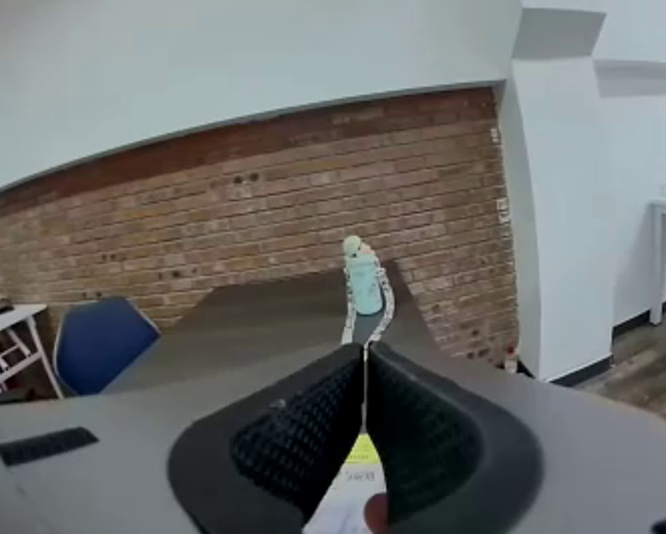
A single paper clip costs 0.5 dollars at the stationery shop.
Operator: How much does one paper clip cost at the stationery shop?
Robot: 0.5 dollars
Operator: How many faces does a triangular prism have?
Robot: A triangular prism has five faces.
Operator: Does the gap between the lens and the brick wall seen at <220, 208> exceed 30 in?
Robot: yes
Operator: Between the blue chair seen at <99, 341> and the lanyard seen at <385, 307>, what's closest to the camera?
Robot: The closer one is the lanyard.
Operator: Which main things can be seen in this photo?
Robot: A dark table, a pale bottle with a patterned strap, a blue chair, a brick wall and a black gripper are in view.
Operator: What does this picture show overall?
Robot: A black gripper is held over a dark tabletop with a pale bottle on it, in a room with brick and white walls.
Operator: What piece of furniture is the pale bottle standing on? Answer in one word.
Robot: Table
